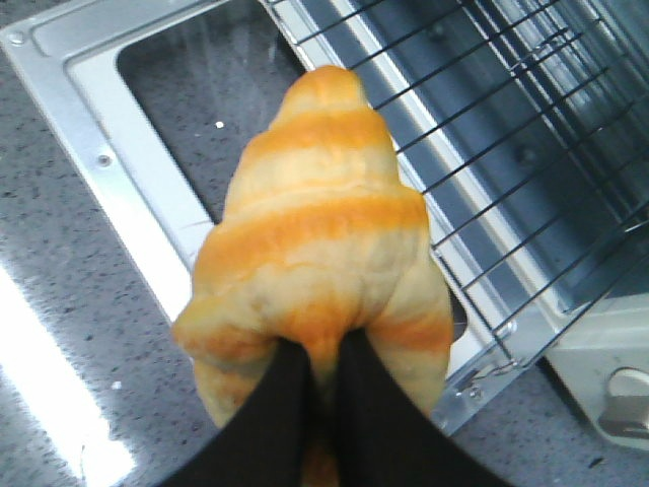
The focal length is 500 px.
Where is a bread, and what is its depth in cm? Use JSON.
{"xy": [316, 256], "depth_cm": 10.6}
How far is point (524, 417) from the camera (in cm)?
30.3
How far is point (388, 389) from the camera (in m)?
0.09
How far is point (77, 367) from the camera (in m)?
0.24
